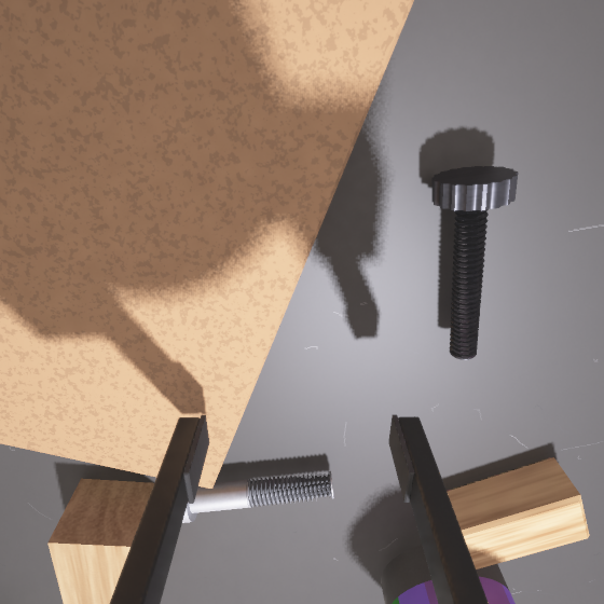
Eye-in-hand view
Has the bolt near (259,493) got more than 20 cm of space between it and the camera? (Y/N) N
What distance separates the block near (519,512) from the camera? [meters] Its depth is about 0.149 m.
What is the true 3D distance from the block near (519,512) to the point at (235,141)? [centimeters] Approximately 15.8 cm.
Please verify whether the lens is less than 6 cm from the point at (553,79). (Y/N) N
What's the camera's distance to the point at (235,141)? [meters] 0.082 m or so.
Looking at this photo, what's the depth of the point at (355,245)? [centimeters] It's roughly 11.7 cm from the lens.
